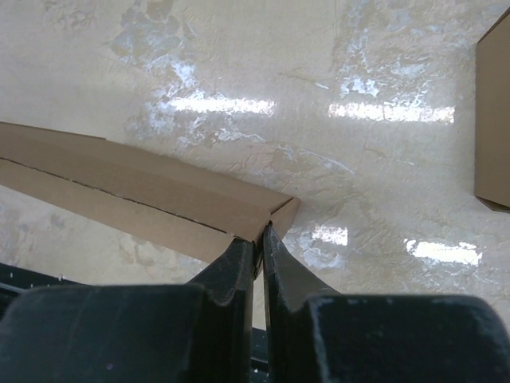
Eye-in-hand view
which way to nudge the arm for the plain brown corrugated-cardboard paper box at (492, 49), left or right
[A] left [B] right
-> B
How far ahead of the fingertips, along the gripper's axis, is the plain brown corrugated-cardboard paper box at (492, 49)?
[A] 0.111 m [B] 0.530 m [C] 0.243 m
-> A
